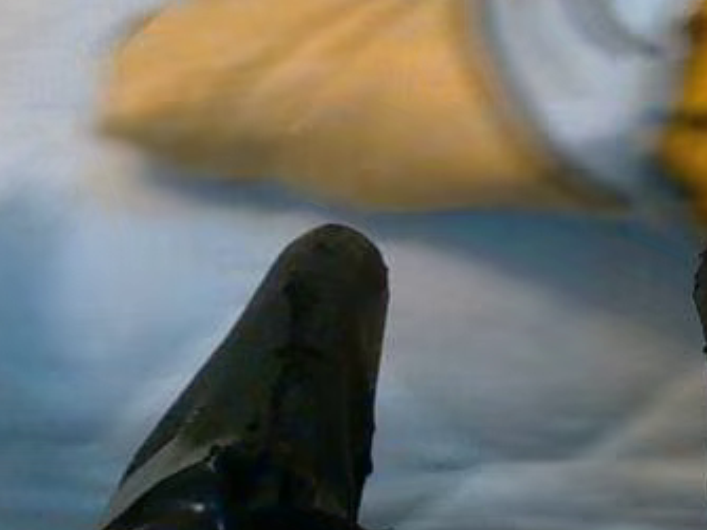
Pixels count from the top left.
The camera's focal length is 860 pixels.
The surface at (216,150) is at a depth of 0.334 m.
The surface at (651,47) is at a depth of 0.238 m.
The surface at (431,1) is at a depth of 0.306 m.
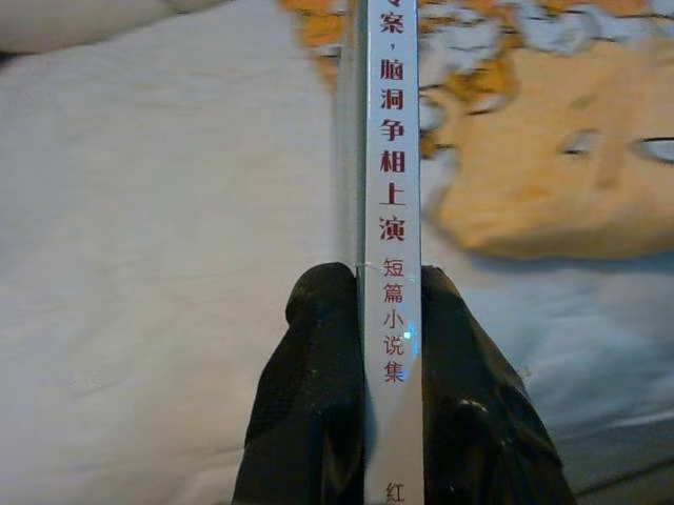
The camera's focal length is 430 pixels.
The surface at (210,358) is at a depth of 0.333 m.
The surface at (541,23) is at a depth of 0.611 m.
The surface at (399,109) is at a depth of 0.085 m.
